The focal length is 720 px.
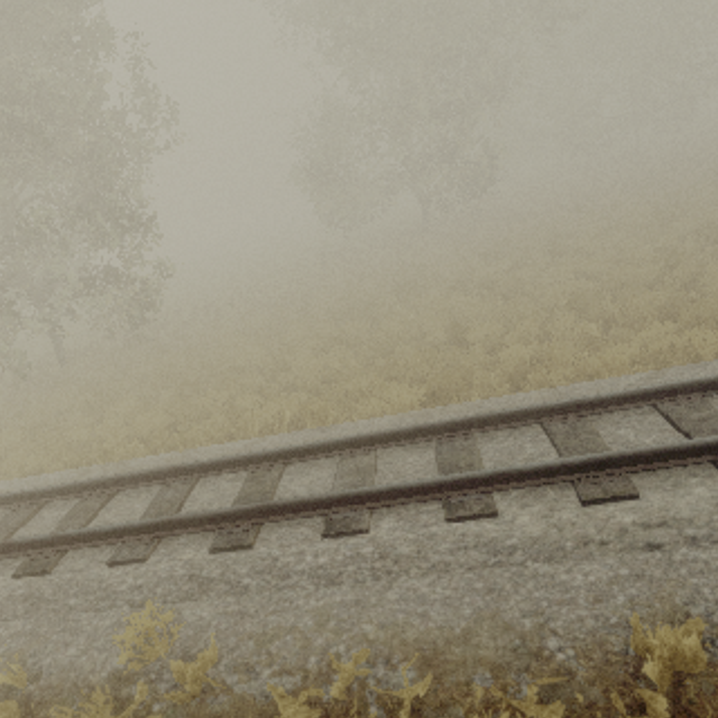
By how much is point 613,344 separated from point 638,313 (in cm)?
123

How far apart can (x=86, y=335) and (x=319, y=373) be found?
16593 millimetres

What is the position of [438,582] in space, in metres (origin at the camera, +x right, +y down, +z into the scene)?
(0.62, 1.77, 5.59)

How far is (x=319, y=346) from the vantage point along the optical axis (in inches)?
616

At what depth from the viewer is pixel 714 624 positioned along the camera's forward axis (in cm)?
472

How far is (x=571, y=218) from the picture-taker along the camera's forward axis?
26422 millimetres

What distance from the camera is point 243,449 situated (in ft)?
31.8

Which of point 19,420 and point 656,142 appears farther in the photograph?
point 656,142

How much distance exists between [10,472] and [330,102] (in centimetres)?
2654

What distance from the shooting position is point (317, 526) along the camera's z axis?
6.60 m

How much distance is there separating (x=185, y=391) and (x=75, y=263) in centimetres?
1675

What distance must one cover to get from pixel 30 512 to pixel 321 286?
16188mm

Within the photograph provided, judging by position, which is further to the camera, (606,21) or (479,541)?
(606,21)

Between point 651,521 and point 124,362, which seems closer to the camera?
point 651,521

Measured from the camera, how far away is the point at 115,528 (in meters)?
6.87

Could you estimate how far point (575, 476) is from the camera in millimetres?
6508

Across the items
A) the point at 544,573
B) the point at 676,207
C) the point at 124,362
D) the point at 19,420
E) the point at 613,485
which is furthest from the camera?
the point at 676,207

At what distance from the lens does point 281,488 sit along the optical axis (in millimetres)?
7699

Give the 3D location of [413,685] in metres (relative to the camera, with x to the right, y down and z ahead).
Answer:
(0.38, 2.20, 4.64)

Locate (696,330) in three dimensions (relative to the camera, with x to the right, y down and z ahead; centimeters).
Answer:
(417, -22, 1015)

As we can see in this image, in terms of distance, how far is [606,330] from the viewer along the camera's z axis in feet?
45.5

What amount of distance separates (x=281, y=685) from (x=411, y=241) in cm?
2812

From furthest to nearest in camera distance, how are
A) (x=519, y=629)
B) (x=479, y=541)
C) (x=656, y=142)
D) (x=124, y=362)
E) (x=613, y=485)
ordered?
(x=656, y=142)
(x=124, y=362)
(x=613, y=485)
(x=479, y=541)
(x=519, y=629)
